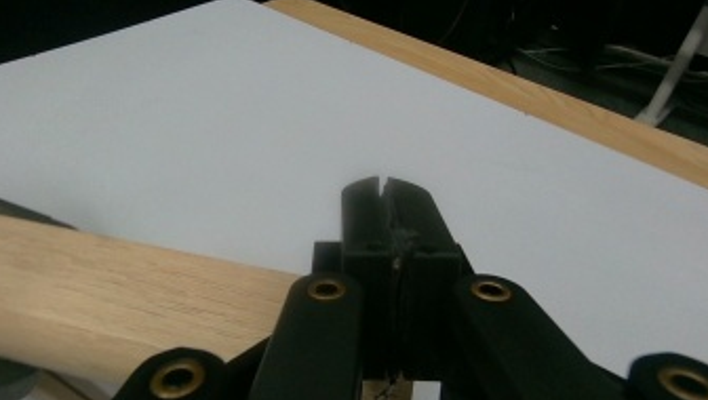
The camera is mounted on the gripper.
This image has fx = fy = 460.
Judging from the image, how far is the wooden block seen at x=89, y=297 from the point at x=62, y=302? Use a full sentence. The wooden block seen at x=89, y=297 and the point at x=62, y=302 are 0.6 cm apart.
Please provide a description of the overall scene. A black two-fingered gripper with brass-coloured rings at its joints extends over a plain white surface. Light wooden strips run along the far edge of the surface and across the lower left. The background beyond is dark, with some cables and a pale pole visible at the upper right.
Work out how far the wooden block seen at x=89, y=297 is from the camera's viewpoint. Use a full sentence. The wooden block seen at x=89, y=297 sits 10.6 cm from the camera.
Which has the larger depth value, the point at x=388, y=32 or the point at x=62, y=302? Use a full sentence. From the camera's viewpoint, the farther of the point at x=388, y=32 and the point at x=62, y=302 is the point at x=388, y=32.
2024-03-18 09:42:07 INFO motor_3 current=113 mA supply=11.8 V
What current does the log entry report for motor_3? The log entry reports a current of 113 mA for motor_3.
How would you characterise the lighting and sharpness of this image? Dim and slightly soft.
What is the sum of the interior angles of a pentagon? The interior angles of a pentagon sum to 540 degrees.
